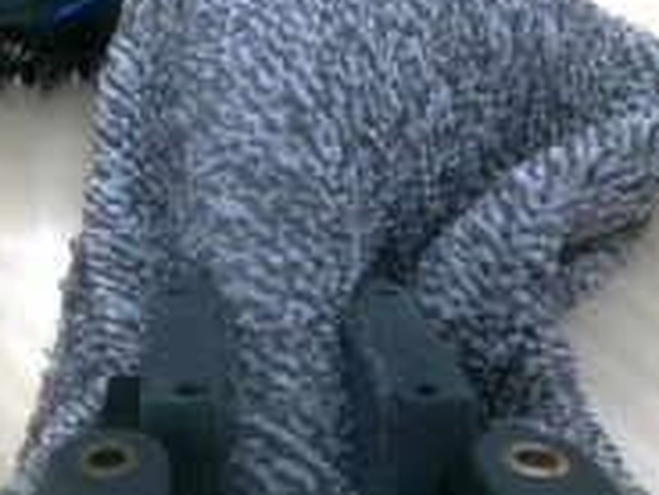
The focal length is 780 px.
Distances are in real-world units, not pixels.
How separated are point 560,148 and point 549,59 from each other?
0.013m

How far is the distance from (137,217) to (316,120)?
0.081ft

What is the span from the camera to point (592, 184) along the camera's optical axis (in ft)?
0.311

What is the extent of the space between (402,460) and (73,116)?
0.357ft

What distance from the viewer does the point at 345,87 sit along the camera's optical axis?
9.0cm

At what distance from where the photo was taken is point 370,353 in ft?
0.239

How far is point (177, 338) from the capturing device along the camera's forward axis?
7.1 centimetres

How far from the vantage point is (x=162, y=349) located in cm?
6.9

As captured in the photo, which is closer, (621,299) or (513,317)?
(513,317)

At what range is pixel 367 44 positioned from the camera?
0.093m

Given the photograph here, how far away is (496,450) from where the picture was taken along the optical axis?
0.217 ft

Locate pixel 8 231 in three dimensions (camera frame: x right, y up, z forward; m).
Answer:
(-0.058, 0.003, 0.135)

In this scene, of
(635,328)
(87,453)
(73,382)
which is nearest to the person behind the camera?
(87,453)

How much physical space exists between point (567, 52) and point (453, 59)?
0.015 meters

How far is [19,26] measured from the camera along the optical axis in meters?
0.127

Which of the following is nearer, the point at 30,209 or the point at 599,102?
the point at 599,102

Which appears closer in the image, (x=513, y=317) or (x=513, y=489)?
(x=513, y=489)

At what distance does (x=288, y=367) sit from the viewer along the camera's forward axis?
7.7 cm

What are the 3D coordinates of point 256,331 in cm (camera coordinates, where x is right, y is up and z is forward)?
(-0.8, -0.8, 7.8)

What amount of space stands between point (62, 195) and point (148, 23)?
51mm

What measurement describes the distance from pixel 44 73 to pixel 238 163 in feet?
0.276

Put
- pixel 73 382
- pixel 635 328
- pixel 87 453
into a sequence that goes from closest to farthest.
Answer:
pixel 87 453 < pixel 73 382 < pixel 635 328

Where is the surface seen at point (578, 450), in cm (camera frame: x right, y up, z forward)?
(2.0, -1.7, 6.8)
